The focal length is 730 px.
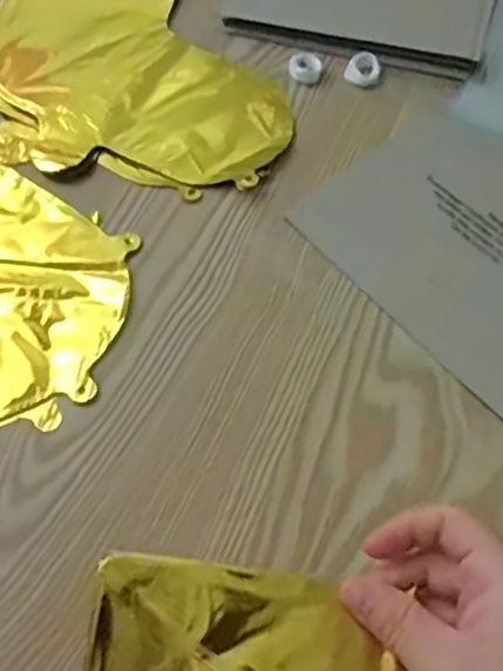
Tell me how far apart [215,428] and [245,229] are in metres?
0.140

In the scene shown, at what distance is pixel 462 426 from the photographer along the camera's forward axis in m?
0.421

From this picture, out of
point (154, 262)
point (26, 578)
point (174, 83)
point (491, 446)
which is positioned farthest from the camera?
point (174, 83)

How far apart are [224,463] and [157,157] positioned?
227 mm

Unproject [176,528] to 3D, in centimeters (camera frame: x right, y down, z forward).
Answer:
(-4.0, 10.2, 39.3)

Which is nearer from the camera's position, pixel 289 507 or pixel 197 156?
pixel 289 507

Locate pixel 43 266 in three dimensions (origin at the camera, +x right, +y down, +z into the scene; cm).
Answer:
(-13.5, -4.4, 46.6)

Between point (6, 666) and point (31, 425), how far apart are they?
0.124m

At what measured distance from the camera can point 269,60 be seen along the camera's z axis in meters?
0.562

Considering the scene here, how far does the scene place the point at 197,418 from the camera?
422 millimetres

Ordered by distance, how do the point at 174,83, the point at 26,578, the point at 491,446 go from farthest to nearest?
1. the point at 174,83
2. the point at 491,446
3. the point at 26,578

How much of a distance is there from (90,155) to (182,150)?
65 mm

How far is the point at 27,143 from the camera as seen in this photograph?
0.515m

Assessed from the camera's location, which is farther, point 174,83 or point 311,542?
point 174,83

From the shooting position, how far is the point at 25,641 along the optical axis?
1.201 ft

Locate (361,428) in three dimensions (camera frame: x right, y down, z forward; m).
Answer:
(0.062, 0.052, 0.421)

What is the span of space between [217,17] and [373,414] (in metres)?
0.357

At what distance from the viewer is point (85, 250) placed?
18.62 inches

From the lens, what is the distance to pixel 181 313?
455mm

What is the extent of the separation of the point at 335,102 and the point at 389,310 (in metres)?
0.176

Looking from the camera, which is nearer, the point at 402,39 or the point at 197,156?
the point at 197,156

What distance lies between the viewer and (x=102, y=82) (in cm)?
54.6

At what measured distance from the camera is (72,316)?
1.466ft
